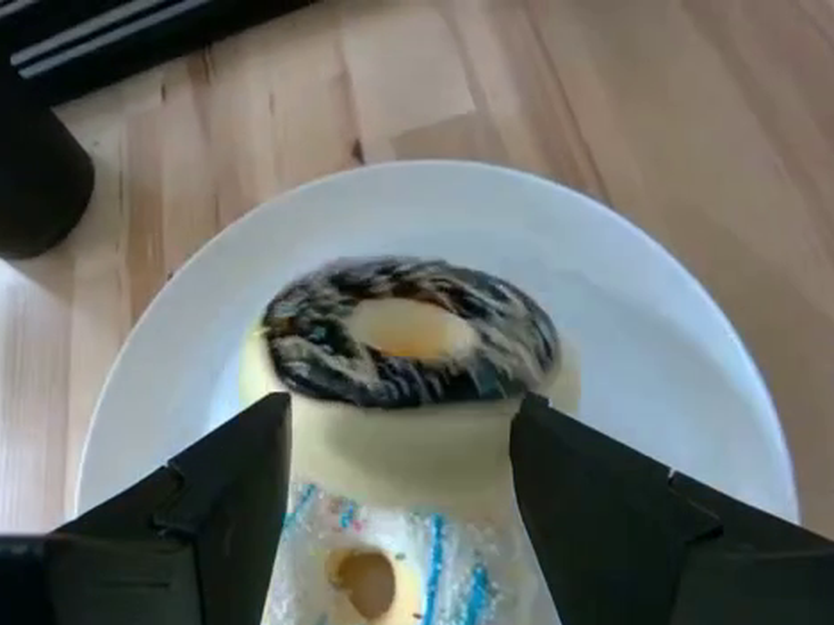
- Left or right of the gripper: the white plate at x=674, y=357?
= right
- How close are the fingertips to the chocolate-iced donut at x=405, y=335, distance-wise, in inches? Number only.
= 0.8
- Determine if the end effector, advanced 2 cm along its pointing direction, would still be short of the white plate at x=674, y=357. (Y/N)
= Y.
